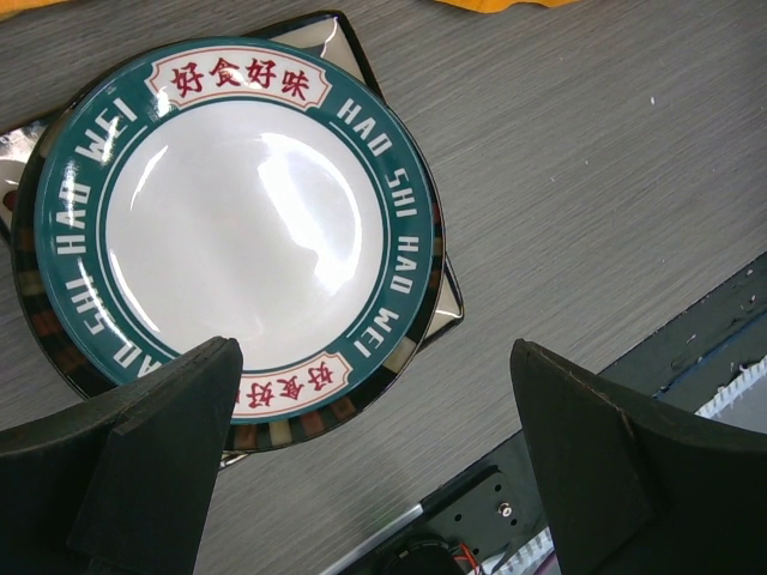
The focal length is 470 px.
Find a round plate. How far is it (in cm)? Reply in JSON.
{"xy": [276, 228], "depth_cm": 26.6}
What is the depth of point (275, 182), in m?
0.261
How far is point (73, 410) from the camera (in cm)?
8.8
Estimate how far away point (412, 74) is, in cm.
30.2
